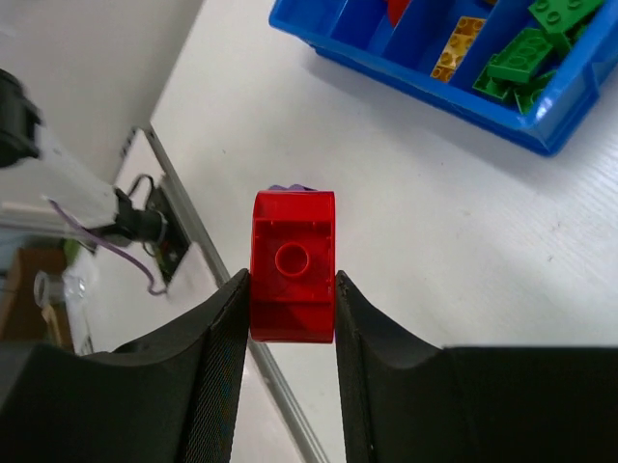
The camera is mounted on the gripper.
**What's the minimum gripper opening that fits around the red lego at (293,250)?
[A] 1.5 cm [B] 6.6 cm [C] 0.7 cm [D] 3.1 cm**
[D] 3.1 cm

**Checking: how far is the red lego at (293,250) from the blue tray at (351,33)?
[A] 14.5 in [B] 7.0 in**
[A] 14.5 in

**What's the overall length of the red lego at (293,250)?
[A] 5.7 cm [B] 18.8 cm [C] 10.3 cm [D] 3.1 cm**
[A] 5.7 cm

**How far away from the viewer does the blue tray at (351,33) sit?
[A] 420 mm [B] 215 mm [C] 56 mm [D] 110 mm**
[A] 420 mm

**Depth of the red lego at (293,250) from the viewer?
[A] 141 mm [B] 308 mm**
[A] 141 mm

